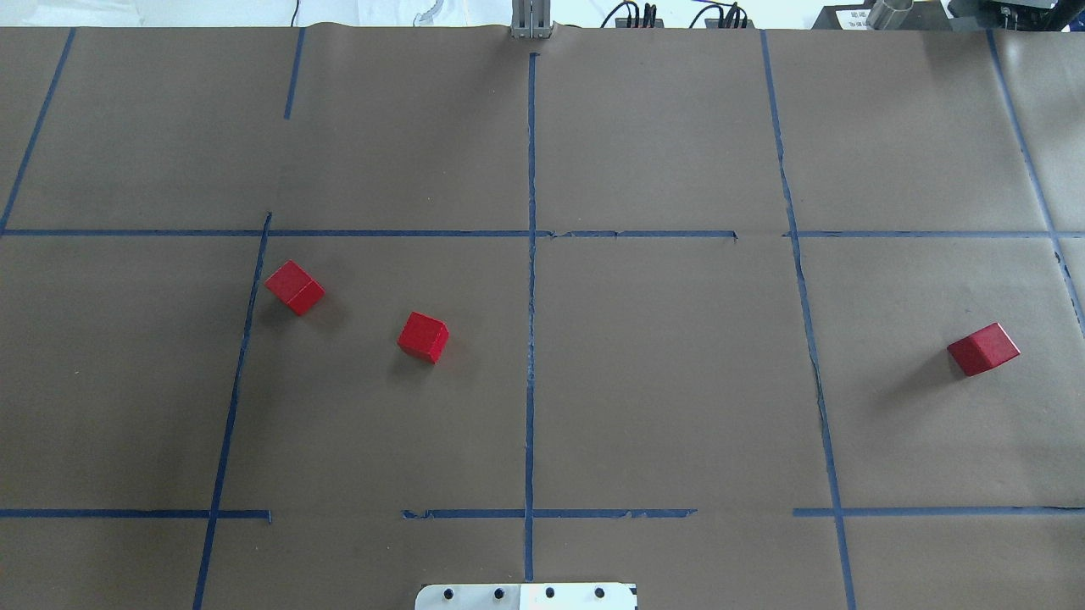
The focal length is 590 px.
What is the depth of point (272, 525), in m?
0.75
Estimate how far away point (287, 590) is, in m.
0.72
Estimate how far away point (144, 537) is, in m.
0.74
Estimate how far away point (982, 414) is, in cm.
80.7
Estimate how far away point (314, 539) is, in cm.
74.1
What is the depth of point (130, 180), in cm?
93.0
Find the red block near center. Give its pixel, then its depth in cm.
(423, 336), 78.8 cm
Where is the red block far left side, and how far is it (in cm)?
(301, 292), 80.7 cm
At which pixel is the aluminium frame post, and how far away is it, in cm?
(530, 19), 98.9 cm
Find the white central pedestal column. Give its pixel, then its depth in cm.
(454, 596), 71.1 cm
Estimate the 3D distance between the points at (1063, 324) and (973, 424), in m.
0.22
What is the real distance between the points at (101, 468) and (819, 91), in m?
1.20
